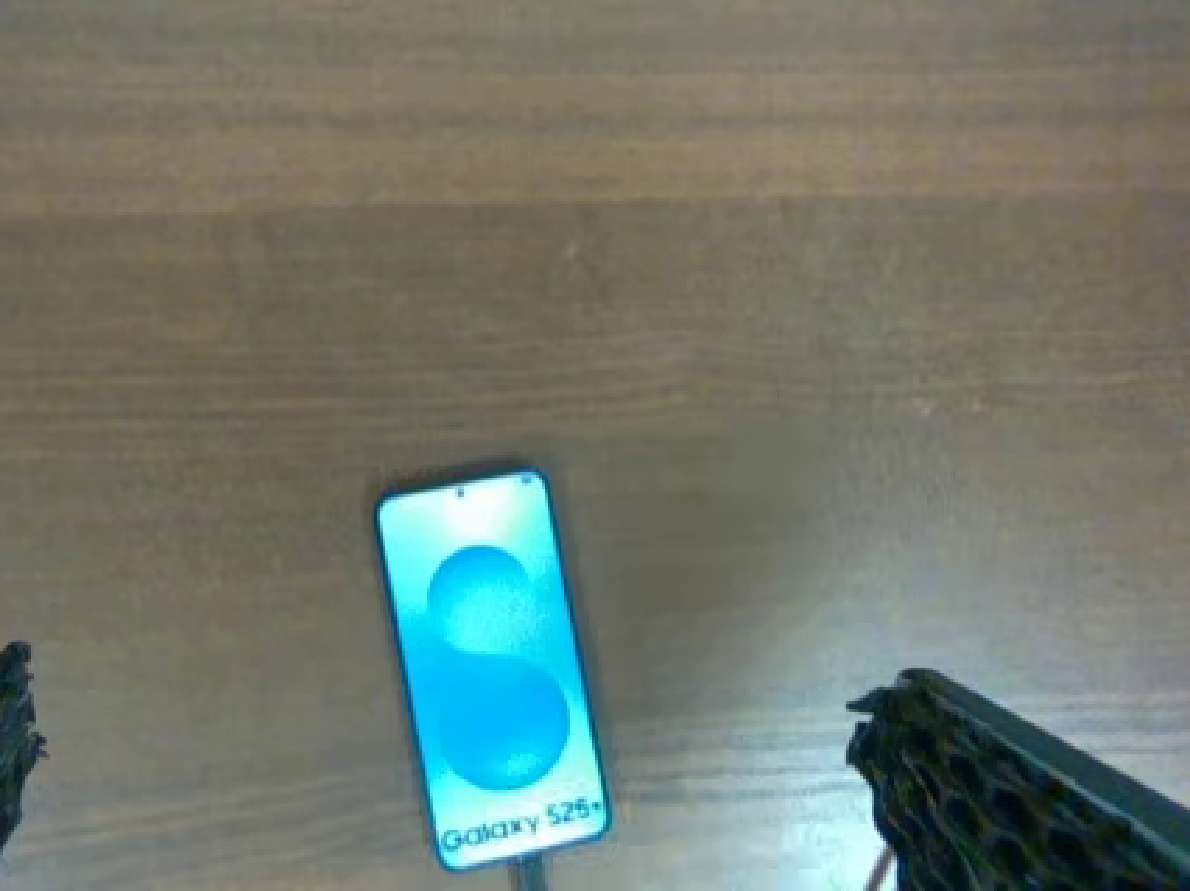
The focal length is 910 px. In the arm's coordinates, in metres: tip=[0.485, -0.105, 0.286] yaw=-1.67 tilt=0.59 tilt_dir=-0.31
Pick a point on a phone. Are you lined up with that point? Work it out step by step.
Phone: pixel (467, 529)
Going straight down, the gripper lands at: (365, 547)
Gap right in the image ≈ 0.042 m
Gap up in the image ≈ 0.008 m
Image right, in the arm's axes = (cos(yaw), sin(yaw)) = (cos(-1.67), sin(-1.67)) = (-0.099, -0.995)
Image up, in the arm's axes = (-sin(yaw), cos(yaw)) = (0.995, -0.099)
Move = gap right * image right + gap up * image up = 0.042 * (-0.099, -0.995) + 0.008 * (0.995, -0.099) = (0.004, -0.043) m
Target = tip + move = (0.485, -0.105) + (0.004, -0.043) = (0.489, -0.148) m
Length of the move = sqrt(0.004^2 + (-0.043)^2) = 0.043 m
Lined up (within 0.02 m)? 0.043 >= 0.02, so no
